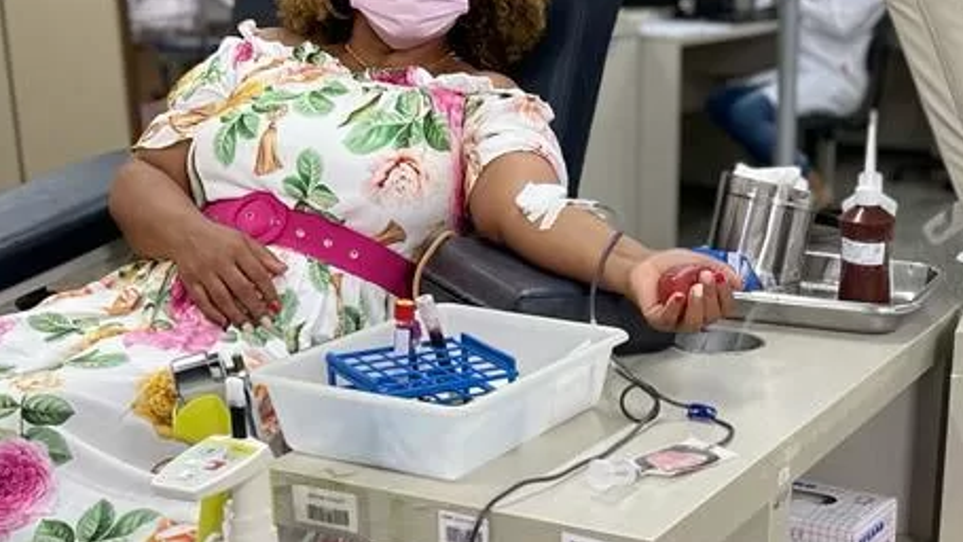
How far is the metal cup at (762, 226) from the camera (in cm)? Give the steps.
Edge pixels: (762, 167), (762, 290)
Real size ≈ 12.9 cm
Apparent size = 290 − 167 = 123 px
Focal length ≈ 1630 px
Depth = focal length × real size / apparent size = 1630 × 12.9 / 123 = 171.0 cm
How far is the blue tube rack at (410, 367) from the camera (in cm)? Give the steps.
Edge pixels: (331, 385), (517, 363)
Real size ≈ 13.8 cm
Apparent size = √((517 − 331)² + (385 − 363)²) = 187 px
Depth = focal length × real size / apparent size = 1630 × 13.8 / 187 = 120.3 cm
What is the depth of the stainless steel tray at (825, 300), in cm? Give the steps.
Edge pixels: (739, 292), (917, 311)
Real size ≈ 17.6 cm
Apparent size = √((917 − 739)² + (311 − 292)²) = 179 px
Depth = focal length × real size / apparent size = 1630 × 17.6 / 179 = 160.3 cm
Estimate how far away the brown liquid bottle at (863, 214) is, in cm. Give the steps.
Edge pixels: (872, 124), (870, 305)
Real size ≈ 18.0 cm
Apparent size = √((872 − 870)² + (305 − 124)²) = 181 px
Depth = focal length × real size / apparent size = 1630 × 18.0 / 181 = 162.1 cm
